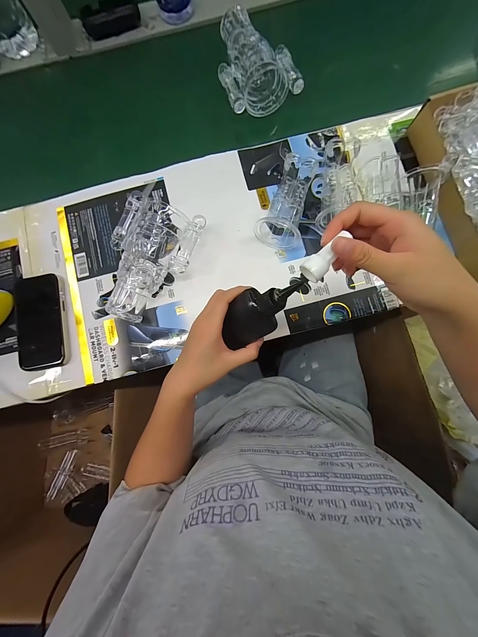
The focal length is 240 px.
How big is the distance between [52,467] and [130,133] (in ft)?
3.651

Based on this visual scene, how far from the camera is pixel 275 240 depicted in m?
0.390

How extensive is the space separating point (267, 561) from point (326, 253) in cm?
25.9

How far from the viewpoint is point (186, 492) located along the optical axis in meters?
0.267

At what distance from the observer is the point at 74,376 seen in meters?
0.387

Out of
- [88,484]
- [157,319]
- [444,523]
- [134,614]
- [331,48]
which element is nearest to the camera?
[134,614]

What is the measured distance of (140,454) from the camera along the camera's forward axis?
334mm

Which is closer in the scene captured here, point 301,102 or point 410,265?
point 410,265

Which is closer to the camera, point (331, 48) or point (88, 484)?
point (331, 48)

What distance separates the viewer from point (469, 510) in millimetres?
262

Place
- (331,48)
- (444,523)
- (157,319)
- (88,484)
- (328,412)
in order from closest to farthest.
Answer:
(444,523), (157,319), (328,412), (331,48), (88,484)

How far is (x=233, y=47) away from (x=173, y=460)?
2.229ft

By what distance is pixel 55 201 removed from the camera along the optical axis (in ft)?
1.357

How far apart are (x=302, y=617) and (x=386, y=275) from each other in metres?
0.253

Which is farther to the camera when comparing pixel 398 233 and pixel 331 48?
pixel 331 48

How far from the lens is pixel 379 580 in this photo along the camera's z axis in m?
0.174

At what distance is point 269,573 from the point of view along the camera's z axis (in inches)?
7.40

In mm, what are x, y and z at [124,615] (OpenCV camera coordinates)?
(-82, 213, 171)

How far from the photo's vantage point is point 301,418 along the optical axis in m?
0.362

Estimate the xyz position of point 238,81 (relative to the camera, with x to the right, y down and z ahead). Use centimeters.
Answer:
(-0.1, -41.3, 41.4)

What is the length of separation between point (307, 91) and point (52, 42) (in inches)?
25.74

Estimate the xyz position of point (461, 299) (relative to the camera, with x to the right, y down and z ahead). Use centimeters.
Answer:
(18.0, -1.5, 19.2)

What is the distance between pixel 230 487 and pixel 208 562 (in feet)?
0.197
